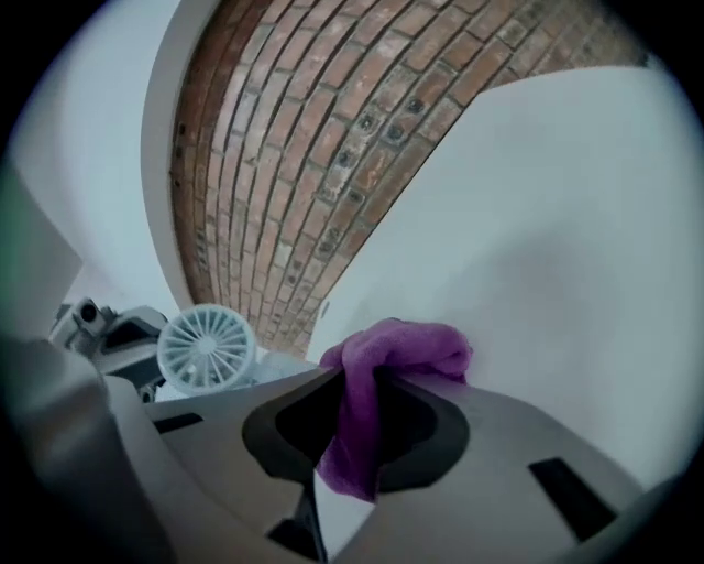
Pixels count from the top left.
**Would you say the surface at (333, 152) is behind the surface at (229, 194), depth-wise, from the camera's view? Reply YES or NO.**
NO

**Say which is nearer to the lens: the surface at (378, 208) or the cloth located at (386, 362).**
the cloth located at (386, 362)

**In this picture, how far from the camera is the round grille located at (206, 346)?**
3.0 inches

**Find the real distance, not the image one, between the cloth located at (386, 362) and the surface at (208, 248).**
30.7 inches

